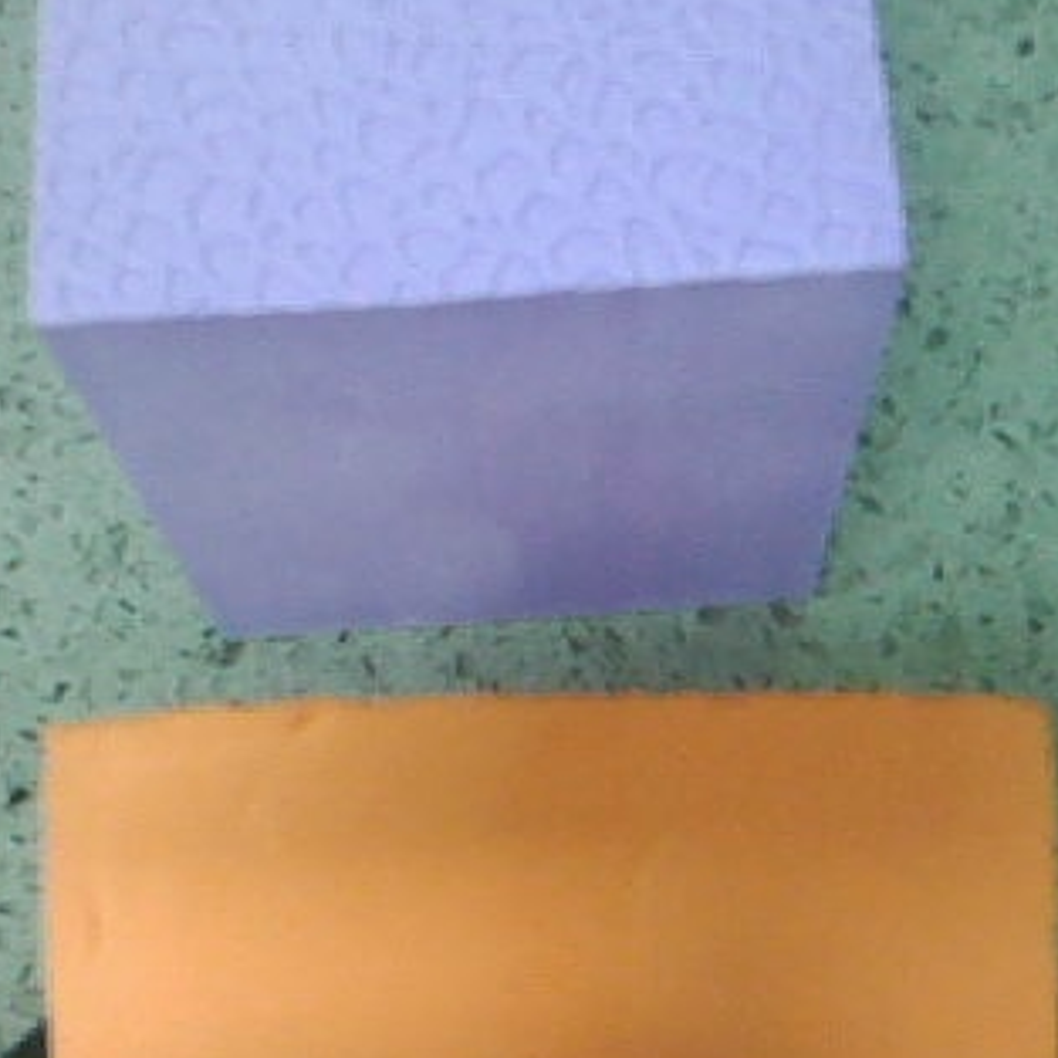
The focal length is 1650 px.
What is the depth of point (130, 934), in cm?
9.0
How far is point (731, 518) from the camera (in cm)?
14.7
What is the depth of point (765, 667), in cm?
16.5
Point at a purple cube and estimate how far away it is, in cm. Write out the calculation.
Pixel: (464, 289)
Opposite edges: (32, 300), (897, 300)
Span in the image = 897 - 32 = 865 px
Physical span ≈ 5.9 cm
Distance from the camera = focal length * physical span / span in the image = 1650 * 5.9 / 865 = 11.3 cm
